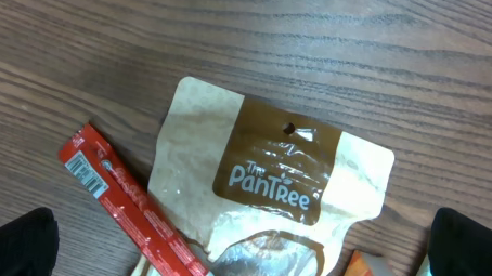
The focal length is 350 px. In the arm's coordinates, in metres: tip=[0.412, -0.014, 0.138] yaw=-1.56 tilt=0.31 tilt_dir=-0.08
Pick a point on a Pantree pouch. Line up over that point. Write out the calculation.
Pantree pouch: pixel (266, 180)
Where the gripper would land: (229, 127)
Gap right in the image ≈ 0.023 m
Gap up in the image ≈ -0.030 m
Image right, in the arm's axes = (cos(yaw), sin(yaw)) = (cos(-1.56), sin(-1.56)) = (0.011, -1.000)
Image up, in the arm's axes = (-sin(yaw), cos(yaw)) = (1.000, 0.011)
Move = gap right × image right + gap up × image up = 0.023 × (0.011, -1.000) + (-0.030) × (1.000, 0.011) = (-0.030, -0.023) m
Target = tip + move = (0.412, -0.014) + (-0.030, -0.023) = (0.382, -0.037) m
Length of the move = √((-0.030)² + (-0.023)²) = 0.038 m
Lined up before the move (within 0.02 m)? 0.038 ≥ 0.02, so no
